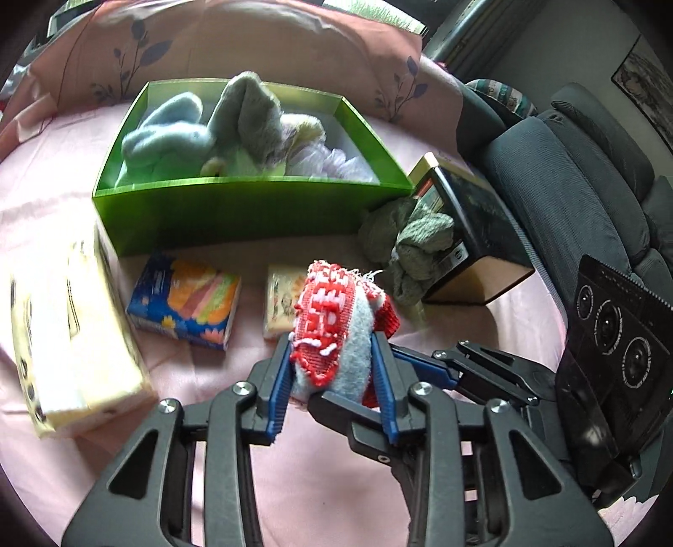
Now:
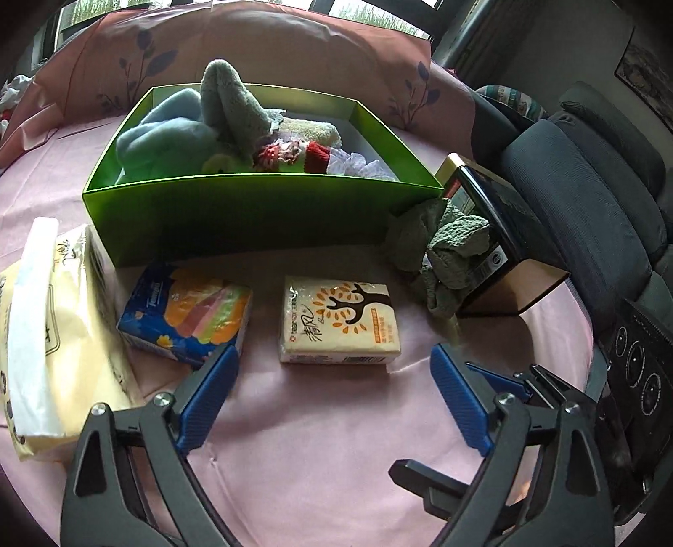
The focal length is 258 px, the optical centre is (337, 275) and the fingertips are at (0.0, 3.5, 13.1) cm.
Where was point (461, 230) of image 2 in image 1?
[426, 228]
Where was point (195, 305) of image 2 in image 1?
[193, 291]
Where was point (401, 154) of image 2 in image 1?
[379, 154]
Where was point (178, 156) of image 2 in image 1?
[179, 158]
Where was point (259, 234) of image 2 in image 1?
[248, 228]
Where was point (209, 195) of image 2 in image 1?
[207, 196]
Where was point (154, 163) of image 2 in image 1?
[156, 164]
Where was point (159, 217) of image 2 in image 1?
[160, 215]
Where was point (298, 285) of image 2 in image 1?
[280, 274]
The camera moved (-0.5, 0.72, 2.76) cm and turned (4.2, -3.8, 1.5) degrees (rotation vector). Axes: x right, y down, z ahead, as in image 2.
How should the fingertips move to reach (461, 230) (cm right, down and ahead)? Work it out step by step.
Match in image 1: (426, 228)
Lens distortion: too large to triangulate
Estimated depth ≈ 17.8 cm
Right of the camera ≈ 9.4 cm
Down from the camera ≈ -3.4 cm
From the fingertips = (right, down, depth) - fingertips = (9.4, -3.4, 17.8) - (0.0, 3.5, 13.1) = (9.4, -6.9, 4.7) cm
Between the fingers? no
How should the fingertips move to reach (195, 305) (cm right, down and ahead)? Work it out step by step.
Match in image 1: (193, 291)
Lens distortion: too large to triangulate
Estimated depth ≈ 12.3 cm
Right of the camera ≈ -7.6 cm
Down from the camera ≈ 1.6 cm
From the fingertips = (right, down, depth) - fingertips = (-7.6, 1.6, 12.3) - (0.0, 3.5, 13.1) = (-7.6, -1.9, -0.8) cm
Between the fingers? no
